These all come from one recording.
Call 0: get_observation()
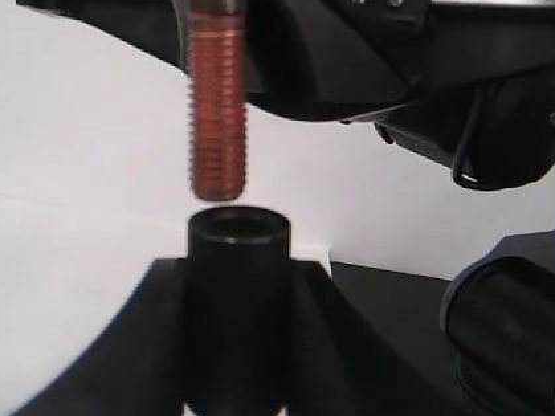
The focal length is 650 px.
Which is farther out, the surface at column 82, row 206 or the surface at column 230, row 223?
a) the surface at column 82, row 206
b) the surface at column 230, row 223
a
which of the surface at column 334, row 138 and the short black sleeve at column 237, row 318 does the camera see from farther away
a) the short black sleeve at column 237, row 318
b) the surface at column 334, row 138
b
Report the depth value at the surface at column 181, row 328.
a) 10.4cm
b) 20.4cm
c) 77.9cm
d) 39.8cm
a
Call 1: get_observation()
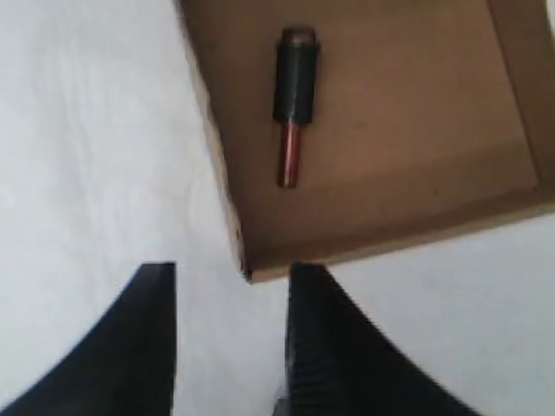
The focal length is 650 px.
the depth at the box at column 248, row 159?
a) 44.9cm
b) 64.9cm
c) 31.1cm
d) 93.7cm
c
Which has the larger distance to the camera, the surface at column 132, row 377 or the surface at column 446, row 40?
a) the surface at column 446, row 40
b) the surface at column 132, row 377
a
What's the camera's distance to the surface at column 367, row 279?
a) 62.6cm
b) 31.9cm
b
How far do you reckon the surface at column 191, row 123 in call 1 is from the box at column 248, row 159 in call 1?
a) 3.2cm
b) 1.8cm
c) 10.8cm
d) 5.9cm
a
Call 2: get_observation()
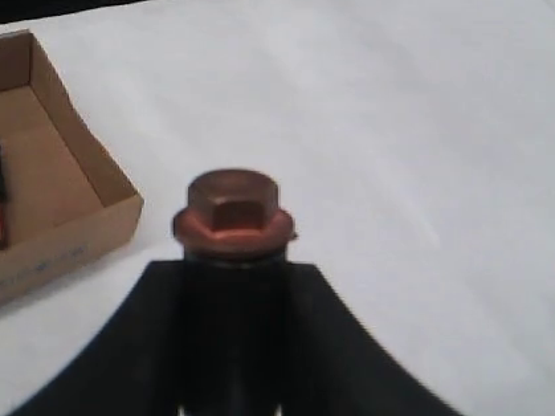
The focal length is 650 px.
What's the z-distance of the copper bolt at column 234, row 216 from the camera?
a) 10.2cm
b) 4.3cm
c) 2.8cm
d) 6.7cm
a
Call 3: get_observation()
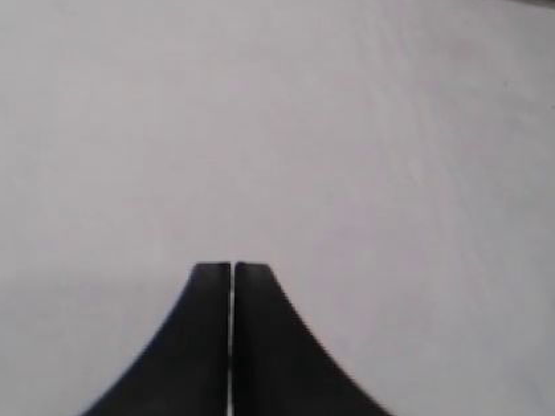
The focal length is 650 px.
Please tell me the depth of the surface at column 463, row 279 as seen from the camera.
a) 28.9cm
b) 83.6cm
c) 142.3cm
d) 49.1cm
a
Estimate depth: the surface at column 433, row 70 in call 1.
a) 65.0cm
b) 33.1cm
b
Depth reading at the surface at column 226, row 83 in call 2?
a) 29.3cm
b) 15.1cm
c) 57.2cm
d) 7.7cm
c
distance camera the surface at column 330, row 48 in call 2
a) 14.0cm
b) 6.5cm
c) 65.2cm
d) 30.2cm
c
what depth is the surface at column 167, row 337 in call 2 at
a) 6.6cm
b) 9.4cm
b
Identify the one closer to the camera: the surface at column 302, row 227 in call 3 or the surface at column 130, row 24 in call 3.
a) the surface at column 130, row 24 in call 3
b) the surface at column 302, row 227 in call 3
b
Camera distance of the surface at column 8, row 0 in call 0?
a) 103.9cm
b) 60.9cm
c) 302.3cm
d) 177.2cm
b
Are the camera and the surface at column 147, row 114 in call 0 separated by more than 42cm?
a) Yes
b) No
a
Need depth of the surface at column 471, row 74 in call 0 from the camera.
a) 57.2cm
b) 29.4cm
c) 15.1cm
c
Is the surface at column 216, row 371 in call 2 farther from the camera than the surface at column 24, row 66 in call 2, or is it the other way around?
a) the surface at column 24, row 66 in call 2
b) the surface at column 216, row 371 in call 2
a
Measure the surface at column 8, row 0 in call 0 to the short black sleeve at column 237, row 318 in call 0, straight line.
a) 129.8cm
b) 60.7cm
b
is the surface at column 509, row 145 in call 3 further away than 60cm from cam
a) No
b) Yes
a
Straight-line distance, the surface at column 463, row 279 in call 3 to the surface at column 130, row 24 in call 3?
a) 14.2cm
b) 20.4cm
b
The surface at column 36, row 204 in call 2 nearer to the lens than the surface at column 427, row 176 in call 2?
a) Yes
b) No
a
